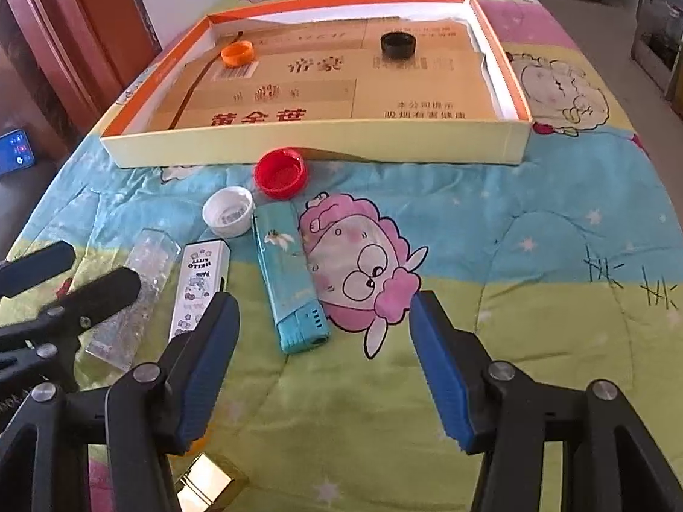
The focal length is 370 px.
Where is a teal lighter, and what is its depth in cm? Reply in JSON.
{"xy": [295, 308], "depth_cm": 16.0}
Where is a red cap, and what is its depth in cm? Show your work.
Position in the image: (278, 172)
Endpoints: (258, 185), (304, 162)
Size in the image = sqrt((304 - 258)**2 + (185 - 162)**2) = 51 px
Physical size ~ 3.1 cm
Depth = focal length * physical size / size in the image = 370 * 3.1 / 51 = 22.5 cm
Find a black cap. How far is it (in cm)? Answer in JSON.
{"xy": [396, 44], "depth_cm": 29.0}
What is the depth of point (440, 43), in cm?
30.5
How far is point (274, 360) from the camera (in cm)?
15.5
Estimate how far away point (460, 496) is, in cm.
10.3
